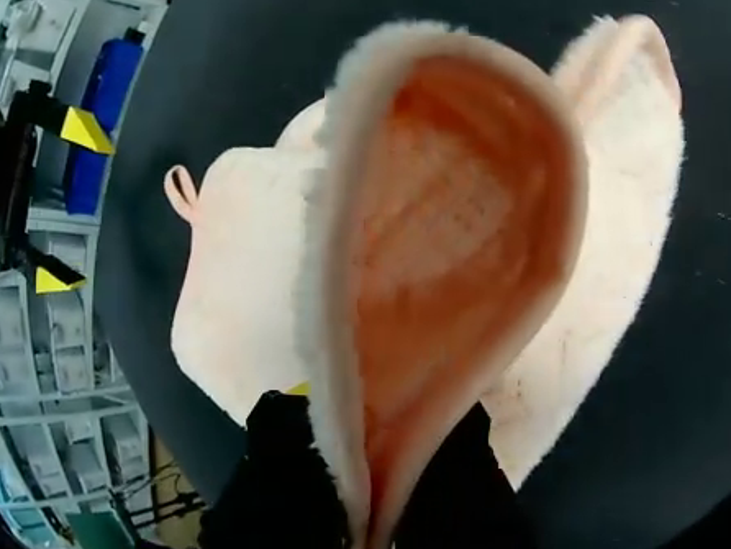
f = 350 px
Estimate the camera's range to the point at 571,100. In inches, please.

The range from the camera to the point at 571,100 is 4.6 inches.

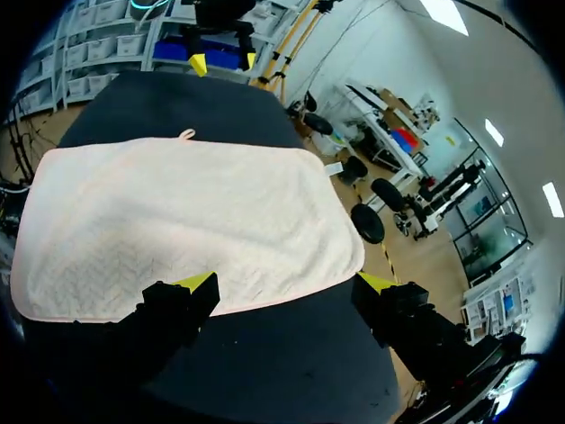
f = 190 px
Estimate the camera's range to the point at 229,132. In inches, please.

The range from the camera to the point at 229,132 is 16.7 inches.

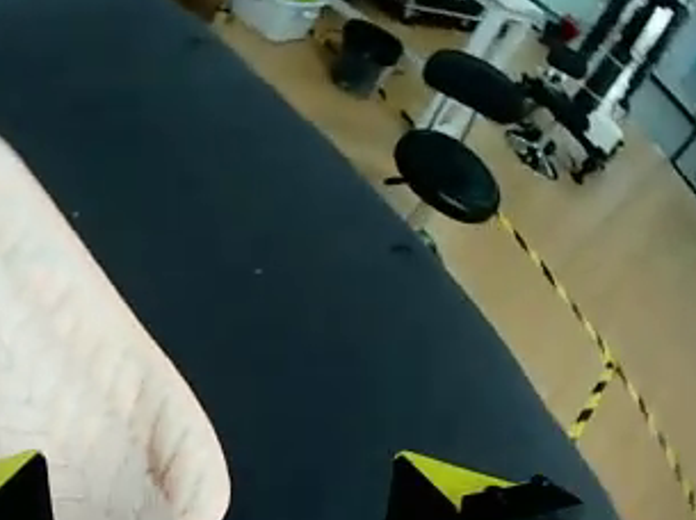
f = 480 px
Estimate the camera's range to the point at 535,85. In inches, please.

The range from the camera to the point at 535,85 is 89.4 inches.

